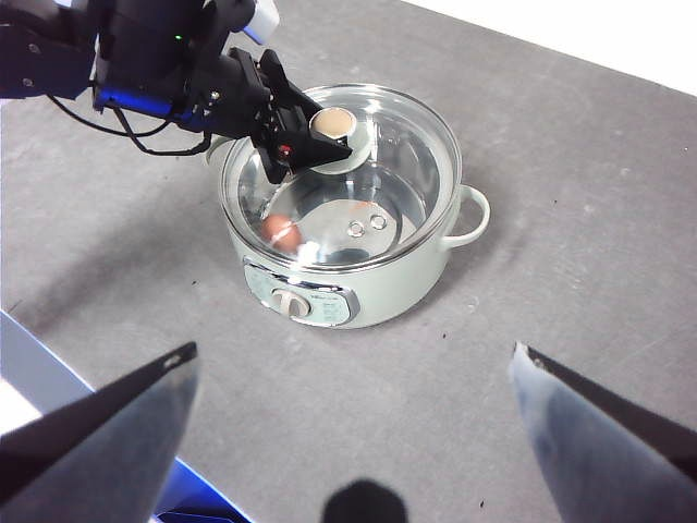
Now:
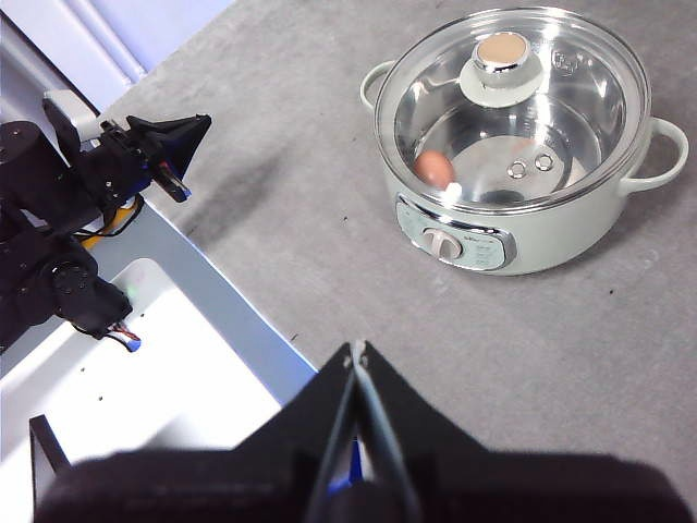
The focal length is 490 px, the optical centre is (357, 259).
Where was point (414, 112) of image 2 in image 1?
[256, 180]
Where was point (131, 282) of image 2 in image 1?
out of view
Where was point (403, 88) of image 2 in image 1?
[245, 157]
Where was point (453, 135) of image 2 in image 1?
[297, 200]
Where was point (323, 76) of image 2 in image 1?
[167, 140]
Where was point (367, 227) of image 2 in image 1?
[218, 290]
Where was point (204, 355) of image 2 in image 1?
hidden
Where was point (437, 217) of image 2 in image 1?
[284, 278]
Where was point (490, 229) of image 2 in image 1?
[334, 287]
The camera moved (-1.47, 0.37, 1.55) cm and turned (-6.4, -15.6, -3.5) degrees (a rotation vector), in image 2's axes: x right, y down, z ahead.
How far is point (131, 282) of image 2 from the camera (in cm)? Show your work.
Same point in image 1: out of view, so can't triangulate
Estimated depth ~ 63.3 cm
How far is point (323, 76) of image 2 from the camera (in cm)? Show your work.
Same point in image 1: (167, 140)
Lens distortion: small
Without the rotation = (167, 140) rotated by (6.4, 15.6, 3.5) degrees = (314, 82)
Disparity in x = 314 - 323 = -9 px, too small to triangulate
Estimated depth ~ 73.0 cm
